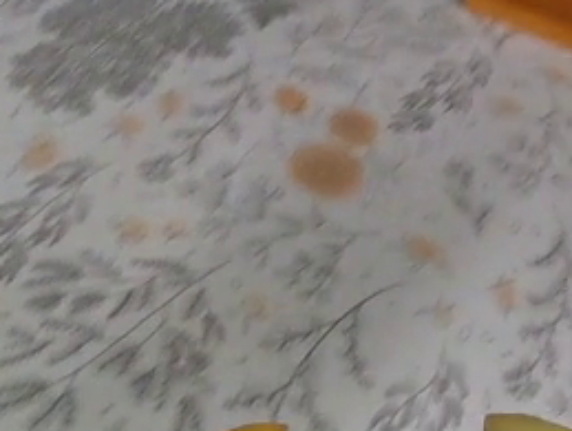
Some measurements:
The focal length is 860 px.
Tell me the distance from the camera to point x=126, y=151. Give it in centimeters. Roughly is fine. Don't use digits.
Forty-four centimetres
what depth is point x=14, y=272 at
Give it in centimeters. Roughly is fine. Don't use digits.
Thirty-eight centimetres
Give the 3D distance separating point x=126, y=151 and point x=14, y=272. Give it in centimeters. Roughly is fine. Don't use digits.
Nine centimetres
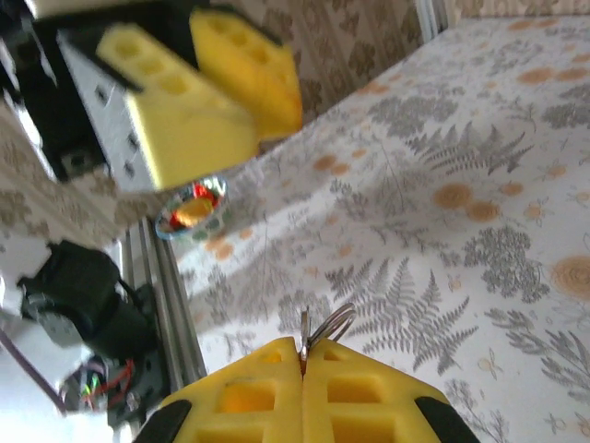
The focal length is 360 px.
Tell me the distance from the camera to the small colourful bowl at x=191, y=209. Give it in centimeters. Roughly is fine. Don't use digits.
Fifty-three centimetres
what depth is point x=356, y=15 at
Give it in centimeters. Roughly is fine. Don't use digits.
Seventy-one centimetres
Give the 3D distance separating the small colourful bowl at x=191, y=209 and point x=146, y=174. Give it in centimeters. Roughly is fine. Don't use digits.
Forty-two centimetres
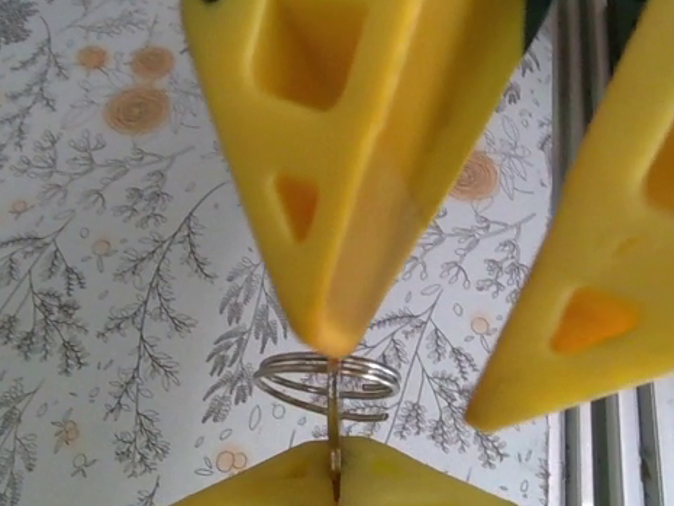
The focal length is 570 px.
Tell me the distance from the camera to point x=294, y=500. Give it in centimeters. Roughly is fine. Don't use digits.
Seven centimetres
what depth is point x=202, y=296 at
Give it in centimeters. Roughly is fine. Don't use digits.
Twenty-nine centimetres
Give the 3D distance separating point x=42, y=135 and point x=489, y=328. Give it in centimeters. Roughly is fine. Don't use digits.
Twenty-eight centimetres
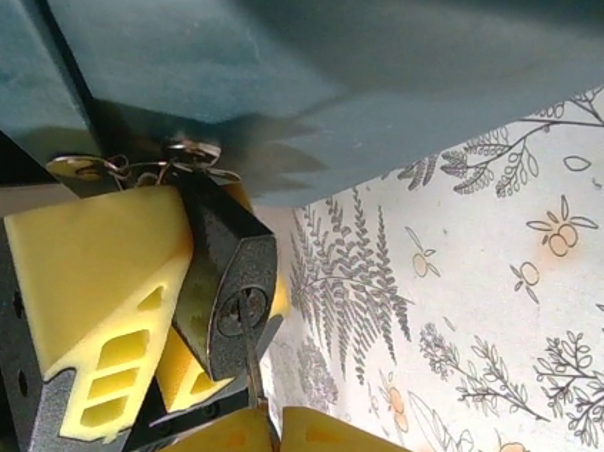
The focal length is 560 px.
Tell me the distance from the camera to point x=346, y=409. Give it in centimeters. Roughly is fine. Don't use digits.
Twenty-eight centimetres
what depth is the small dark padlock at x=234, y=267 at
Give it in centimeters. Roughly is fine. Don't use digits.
Ten centimetres
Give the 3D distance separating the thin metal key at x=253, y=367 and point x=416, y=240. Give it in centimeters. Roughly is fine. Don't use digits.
Nine centimetres
